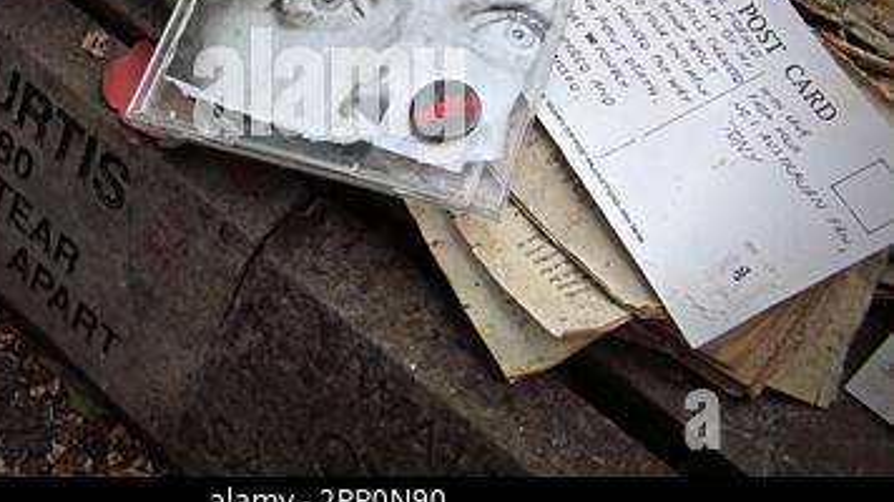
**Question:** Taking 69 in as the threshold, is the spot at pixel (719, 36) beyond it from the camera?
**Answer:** No

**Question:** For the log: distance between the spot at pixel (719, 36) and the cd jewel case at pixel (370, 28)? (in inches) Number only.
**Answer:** 5.5

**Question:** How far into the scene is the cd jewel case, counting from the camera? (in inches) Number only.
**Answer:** 34.2

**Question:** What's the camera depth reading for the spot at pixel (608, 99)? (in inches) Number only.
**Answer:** 33.7

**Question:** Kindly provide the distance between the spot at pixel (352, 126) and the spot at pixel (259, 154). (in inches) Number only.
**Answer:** 1.5

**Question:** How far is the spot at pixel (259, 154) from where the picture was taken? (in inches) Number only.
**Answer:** 33.4

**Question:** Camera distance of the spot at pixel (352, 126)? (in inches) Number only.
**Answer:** 33.3

